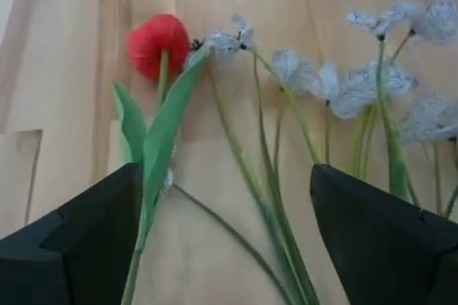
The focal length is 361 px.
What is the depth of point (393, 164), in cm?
18.0
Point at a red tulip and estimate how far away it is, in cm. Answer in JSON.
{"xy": [159, 42], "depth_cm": 21.3}
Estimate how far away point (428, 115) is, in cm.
18.2
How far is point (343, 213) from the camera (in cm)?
8.6
